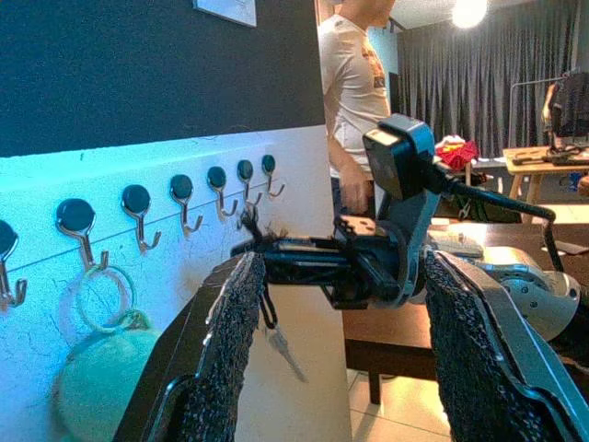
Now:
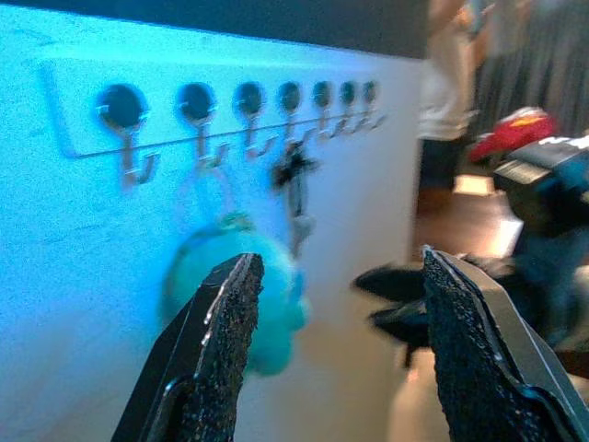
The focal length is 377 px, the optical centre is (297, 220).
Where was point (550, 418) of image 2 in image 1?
on the gripper
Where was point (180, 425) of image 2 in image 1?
on the gripper
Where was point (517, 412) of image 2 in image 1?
on the gripper
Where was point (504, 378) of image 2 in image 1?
on the gripper
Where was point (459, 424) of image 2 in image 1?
on the gripper
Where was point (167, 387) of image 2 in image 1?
on the gripper
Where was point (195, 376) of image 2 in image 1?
on the gripper
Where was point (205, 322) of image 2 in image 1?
on the gripper
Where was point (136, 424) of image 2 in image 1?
on the gripper
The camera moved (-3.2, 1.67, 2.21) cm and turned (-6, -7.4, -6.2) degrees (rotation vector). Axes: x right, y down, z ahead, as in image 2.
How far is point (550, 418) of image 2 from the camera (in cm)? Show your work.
Match in image 1: it moves with the camera, so can't triangulate
Depth ≈ 6.0 cm
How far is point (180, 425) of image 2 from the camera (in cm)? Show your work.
Match in image 1: it moves with the camera, so can't triangulate
Depth ≈ 6.5 cm
